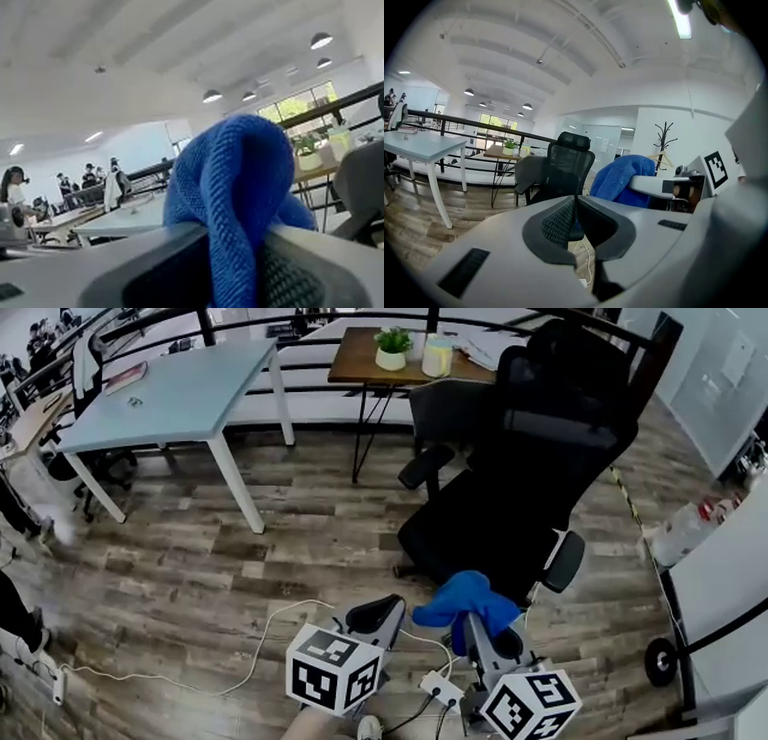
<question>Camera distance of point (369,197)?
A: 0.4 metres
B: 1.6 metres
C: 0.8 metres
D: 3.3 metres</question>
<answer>C</answer>
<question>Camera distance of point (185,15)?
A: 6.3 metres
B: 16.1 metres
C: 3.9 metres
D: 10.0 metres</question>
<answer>C</answer>
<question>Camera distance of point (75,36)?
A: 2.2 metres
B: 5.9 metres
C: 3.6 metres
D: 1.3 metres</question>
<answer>C</answer>
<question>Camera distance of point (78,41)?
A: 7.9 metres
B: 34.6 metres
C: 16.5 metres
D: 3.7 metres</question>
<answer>D</answer>
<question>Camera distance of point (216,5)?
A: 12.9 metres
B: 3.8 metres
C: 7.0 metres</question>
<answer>B</answer>
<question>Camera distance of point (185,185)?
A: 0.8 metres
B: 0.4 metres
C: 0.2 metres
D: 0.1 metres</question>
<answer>D</answer>
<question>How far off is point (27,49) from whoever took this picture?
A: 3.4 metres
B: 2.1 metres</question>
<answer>A</answer>
